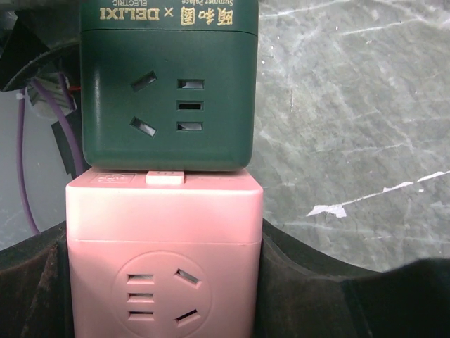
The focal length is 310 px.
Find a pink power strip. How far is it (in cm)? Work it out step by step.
Location: (165, 227)
Endpoints: (69, 253), (259, 253)
Size in pixels = 259 − 69 = 190 px
Actual size ≈ 5.6 cm
Distance from the camera = focal length × actual size ÷ size in pixels = 310 × 5.6 ÷ 190 = 9.1 cm
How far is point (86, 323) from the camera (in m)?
0.09
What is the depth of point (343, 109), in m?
0.27
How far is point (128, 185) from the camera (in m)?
0.09
